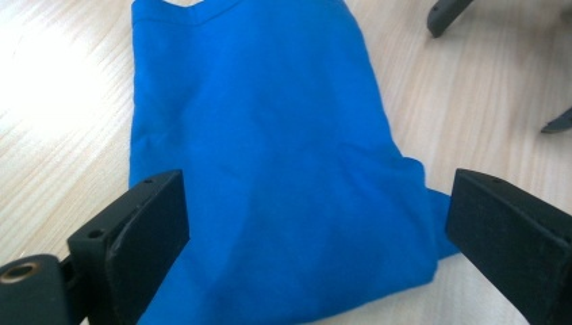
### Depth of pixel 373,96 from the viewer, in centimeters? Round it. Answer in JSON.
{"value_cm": 17}

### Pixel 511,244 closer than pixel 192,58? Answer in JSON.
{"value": true}

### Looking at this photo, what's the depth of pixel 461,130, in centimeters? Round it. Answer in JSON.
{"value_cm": 18}

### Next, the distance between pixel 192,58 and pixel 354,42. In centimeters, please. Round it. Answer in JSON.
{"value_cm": 11}

